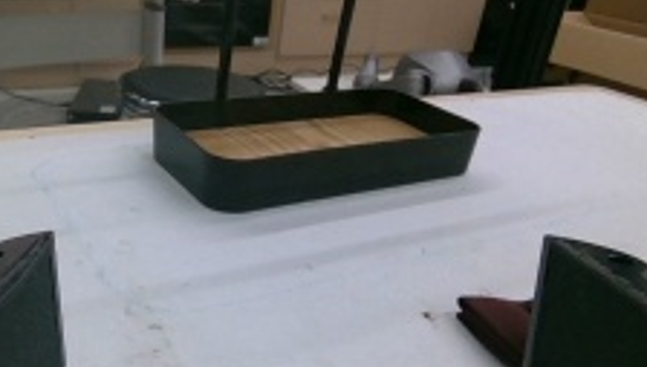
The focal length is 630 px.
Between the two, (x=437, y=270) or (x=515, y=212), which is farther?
(x=515, y=212)

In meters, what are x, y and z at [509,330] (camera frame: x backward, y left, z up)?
(-0.253, -0.072, -0.058)

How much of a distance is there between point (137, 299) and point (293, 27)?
2.94 metres

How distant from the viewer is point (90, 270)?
0.26 m

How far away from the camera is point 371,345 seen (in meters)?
0.25

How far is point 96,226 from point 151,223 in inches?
1.08

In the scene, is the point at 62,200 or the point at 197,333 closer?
the point at 197,333

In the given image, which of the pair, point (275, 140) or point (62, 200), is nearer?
point (62, 200)

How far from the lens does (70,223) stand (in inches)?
11.62

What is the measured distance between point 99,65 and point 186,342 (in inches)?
99.83

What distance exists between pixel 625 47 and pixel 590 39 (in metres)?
0.11

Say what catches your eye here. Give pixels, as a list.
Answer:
- tray (316, 151)
- tie (501, 325)

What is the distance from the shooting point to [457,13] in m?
3.71

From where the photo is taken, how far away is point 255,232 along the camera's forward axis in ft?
1.04

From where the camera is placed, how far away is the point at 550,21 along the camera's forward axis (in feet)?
4.95

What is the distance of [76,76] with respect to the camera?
2.54 m

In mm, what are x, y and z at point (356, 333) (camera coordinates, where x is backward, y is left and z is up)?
(-254, -13, -61)

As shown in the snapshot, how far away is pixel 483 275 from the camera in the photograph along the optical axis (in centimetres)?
31.4
